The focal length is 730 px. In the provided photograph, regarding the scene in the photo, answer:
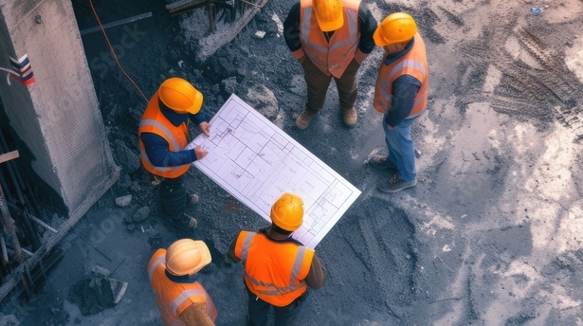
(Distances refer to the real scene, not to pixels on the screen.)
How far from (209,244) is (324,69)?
7.77ft

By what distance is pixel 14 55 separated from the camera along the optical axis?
22.1 ft

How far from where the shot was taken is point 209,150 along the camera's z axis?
768cm

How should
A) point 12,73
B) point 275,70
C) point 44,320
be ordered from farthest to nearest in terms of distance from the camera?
point 275,70 → point 44,320 → point 12,73

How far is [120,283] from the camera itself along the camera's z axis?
322 inches

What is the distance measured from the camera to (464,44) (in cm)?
987

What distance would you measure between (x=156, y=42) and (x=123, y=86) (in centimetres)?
73

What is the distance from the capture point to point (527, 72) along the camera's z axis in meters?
9.61

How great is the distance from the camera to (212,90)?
9.25 m

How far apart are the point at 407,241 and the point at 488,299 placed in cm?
113

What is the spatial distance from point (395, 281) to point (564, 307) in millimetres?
1910

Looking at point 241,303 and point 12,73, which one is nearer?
point 12,73

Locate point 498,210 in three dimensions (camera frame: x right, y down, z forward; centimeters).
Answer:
(247, 57, 864)

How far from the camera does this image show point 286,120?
9.31 m

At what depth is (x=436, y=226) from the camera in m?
8.55

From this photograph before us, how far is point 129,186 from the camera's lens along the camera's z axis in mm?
8756

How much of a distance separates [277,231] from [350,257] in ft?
7.26

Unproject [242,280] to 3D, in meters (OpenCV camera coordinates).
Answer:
(-0.55, 1.32, 8.25)

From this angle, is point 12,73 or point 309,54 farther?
point 309,54

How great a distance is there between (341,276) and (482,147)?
2.49 meters

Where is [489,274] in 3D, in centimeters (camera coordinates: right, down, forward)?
(226, 127, 824)

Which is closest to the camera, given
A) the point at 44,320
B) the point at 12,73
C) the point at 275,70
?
the point at 12,73

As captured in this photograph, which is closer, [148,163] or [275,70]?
[148,163]
